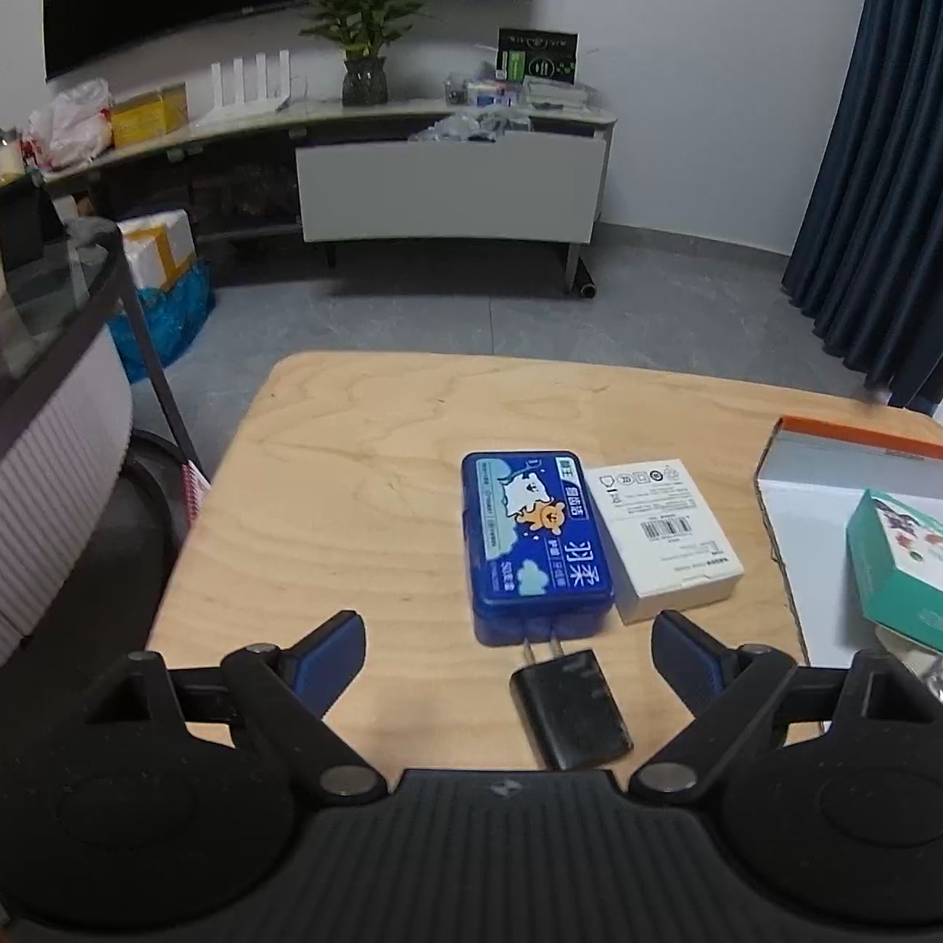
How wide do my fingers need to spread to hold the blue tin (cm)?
~5.7 cm
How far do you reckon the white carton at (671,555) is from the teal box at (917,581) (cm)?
~12.0 cm
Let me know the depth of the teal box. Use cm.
~18.9 cm
